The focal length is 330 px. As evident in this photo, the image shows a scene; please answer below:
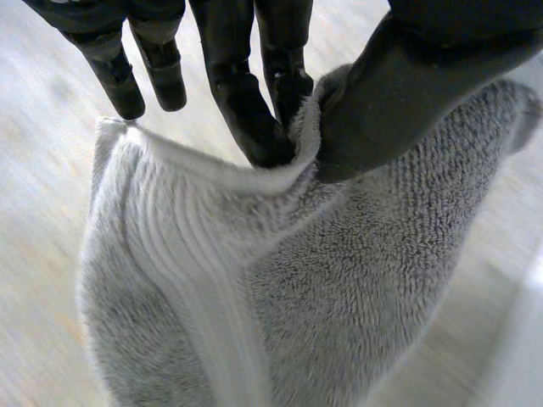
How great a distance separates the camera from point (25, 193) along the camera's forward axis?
2.166ft

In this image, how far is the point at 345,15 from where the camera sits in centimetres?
90.7

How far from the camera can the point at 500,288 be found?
0.63 metres

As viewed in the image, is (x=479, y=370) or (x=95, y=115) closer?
(x=479, y=370)

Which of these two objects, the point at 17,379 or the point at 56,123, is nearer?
the point at 17,379

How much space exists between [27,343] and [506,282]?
2.882ft

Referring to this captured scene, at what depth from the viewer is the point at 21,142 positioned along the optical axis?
701 mm

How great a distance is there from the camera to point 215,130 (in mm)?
735

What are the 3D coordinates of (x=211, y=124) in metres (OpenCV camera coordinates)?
(-0.135, -0.183, 0.740)

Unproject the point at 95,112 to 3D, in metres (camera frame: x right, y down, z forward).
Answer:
(-0.394, -0.210, 0.736)

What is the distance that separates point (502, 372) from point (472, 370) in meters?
0.05

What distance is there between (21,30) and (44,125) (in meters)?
0.30

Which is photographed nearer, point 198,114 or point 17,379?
point 17,379

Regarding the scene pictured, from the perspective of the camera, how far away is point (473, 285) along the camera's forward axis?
634 mm

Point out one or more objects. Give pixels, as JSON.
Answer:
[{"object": "ribbed hem band", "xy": [196, 271]}]

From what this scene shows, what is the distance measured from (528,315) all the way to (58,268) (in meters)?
0.84

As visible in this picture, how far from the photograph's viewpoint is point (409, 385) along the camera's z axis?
0.56m

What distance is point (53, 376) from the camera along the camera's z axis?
542 millimetres
